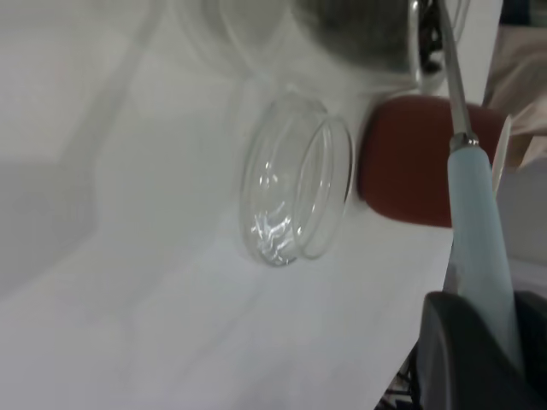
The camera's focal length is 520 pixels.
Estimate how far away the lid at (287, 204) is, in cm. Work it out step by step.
Physical span ≈ 9.3 cm
Endpoints: (270, 263), (319, 103)
Span in pixels = √((319 − 270)² + (263 − 103)²) = 167 px
Distance = focal length × physical span / span in pixels = 520 × 9.3 / 167 = 29.0 cm
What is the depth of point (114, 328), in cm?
18.7
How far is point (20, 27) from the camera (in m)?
0.130
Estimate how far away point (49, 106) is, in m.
0.143
